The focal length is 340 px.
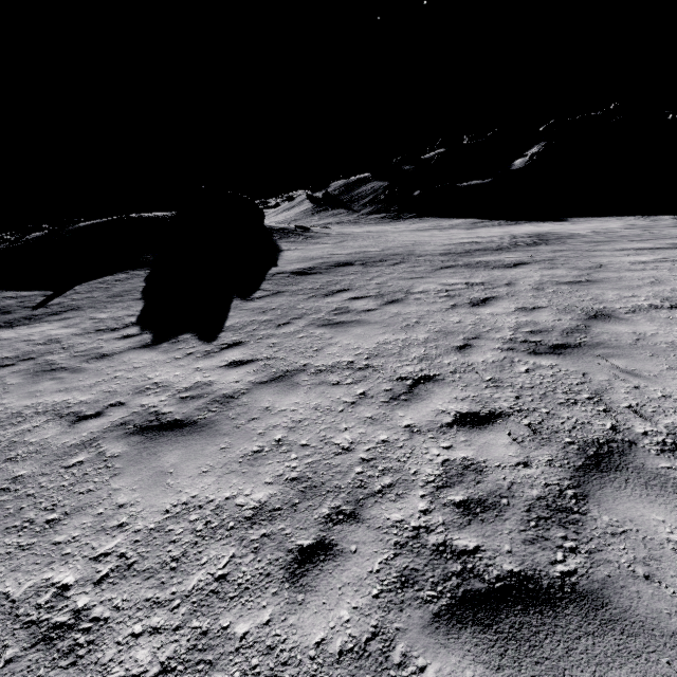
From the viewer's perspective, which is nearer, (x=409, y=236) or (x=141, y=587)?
(x=141, y=587)

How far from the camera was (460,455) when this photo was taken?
3.38m

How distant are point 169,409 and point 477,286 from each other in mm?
7664

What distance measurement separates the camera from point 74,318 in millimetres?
10562

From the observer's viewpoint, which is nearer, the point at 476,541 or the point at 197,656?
the point at 197,656

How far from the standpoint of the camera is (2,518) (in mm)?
3293

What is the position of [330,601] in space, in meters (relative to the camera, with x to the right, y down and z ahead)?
(-0.05, 1.77, 2.28)

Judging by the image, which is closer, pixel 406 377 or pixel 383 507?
pixel 383 507

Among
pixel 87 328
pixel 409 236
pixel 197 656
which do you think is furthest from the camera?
pixel 409 236

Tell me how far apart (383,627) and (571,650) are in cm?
105

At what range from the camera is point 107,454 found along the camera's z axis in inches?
159

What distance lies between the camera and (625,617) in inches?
79.0

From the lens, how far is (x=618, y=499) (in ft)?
8.93

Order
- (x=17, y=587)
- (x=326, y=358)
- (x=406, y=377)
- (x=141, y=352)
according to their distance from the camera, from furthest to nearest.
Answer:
(x=141, y=352)
(x=326, y=358)
(x=406, y=377)
(x=17, y=587)

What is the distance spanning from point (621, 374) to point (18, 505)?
23.1 ft

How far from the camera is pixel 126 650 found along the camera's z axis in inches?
85.1

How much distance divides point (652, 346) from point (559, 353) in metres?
1.29

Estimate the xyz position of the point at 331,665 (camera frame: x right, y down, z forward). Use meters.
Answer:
(-0.04, 1.90, 1.96)

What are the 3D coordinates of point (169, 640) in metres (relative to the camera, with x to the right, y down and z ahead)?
(-1.09, 1.95, 2.18)

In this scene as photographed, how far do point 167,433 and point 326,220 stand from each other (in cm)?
5872

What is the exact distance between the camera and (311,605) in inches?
89.4

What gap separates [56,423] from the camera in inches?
189

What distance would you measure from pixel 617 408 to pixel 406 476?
2.56m
